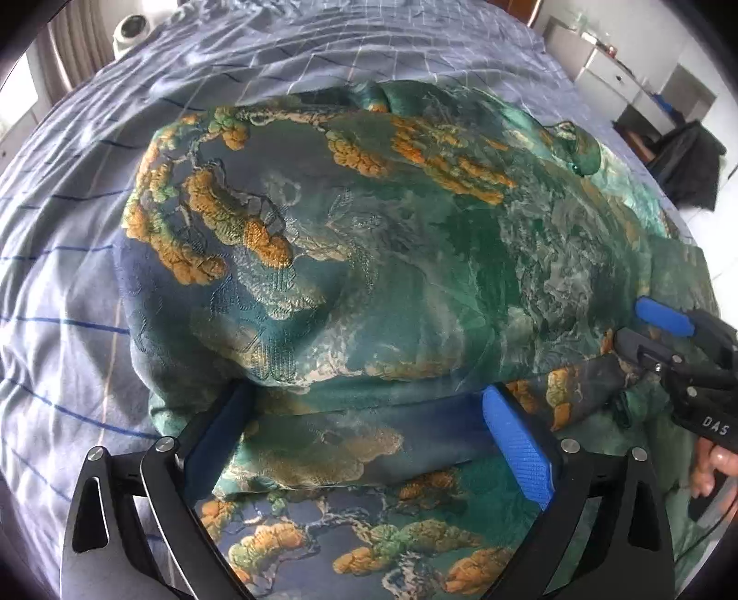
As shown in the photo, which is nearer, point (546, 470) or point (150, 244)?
point (546, 470)

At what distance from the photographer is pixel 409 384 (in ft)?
0.323

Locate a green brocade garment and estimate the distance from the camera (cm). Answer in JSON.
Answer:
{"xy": [392, 240], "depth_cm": 10.1}

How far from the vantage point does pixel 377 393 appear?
9.7cm

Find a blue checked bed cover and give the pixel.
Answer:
(69,276)

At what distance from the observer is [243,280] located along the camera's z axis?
3.58 inches

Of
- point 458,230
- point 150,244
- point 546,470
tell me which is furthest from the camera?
point 458,230

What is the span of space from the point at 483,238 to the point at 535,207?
44 mm

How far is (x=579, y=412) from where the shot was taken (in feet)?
0.338

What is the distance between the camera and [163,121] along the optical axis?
0.160m

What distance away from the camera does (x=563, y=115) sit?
0.325 metres

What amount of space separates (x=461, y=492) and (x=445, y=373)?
0.155ft

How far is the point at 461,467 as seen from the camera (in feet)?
0.300

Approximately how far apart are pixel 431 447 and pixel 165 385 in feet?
0.334

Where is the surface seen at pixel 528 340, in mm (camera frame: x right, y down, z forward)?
(69, 14, 108)

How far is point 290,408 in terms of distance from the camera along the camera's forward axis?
95 millimetres

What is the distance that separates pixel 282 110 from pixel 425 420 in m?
0.148

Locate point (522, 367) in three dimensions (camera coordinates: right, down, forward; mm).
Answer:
(67, 26, 107)
